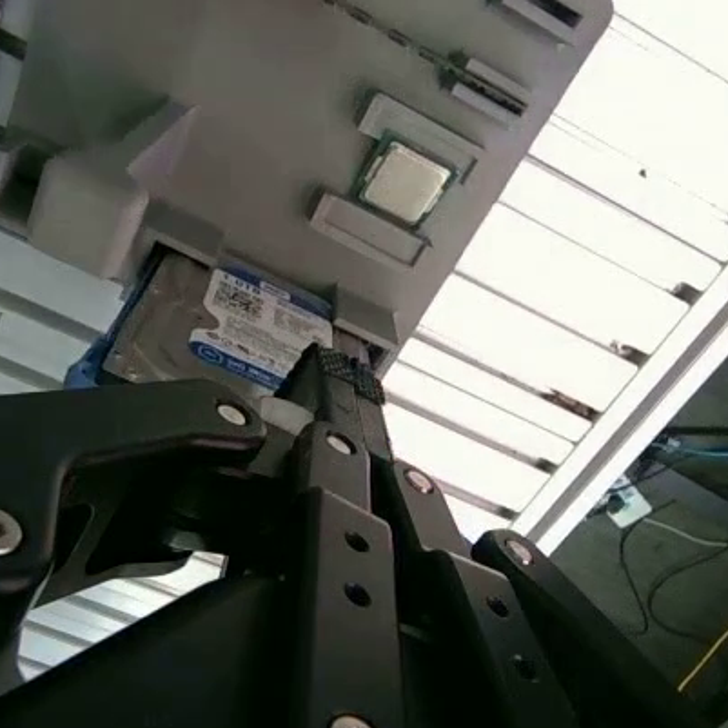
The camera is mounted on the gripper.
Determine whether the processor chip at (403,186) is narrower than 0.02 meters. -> no
